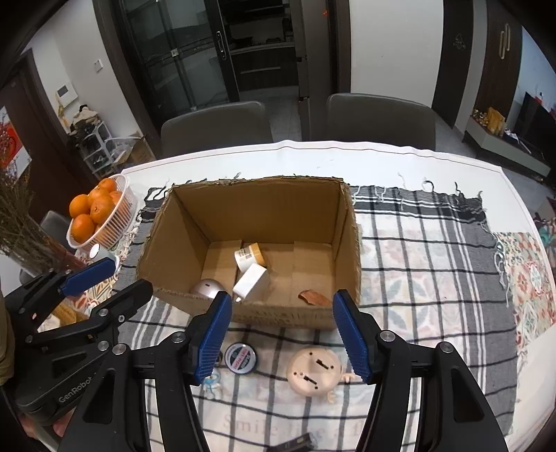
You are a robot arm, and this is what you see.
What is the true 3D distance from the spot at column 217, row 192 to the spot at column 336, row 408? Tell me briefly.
Straight line: 33.5 cm.
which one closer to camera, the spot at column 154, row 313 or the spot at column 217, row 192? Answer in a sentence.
The spot at column 217, row 192 is nearer the lens.
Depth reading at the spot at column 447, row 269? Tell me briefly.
Approximately 29.9 cm.
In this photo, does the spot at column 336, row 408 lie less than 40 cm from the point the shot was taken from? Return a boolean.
True
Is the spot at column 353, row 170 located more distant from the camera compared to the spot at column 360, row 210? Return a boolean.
True
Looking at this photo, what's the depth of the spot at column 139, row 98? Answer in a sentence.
It's roughly 109.4 cm from the lens.
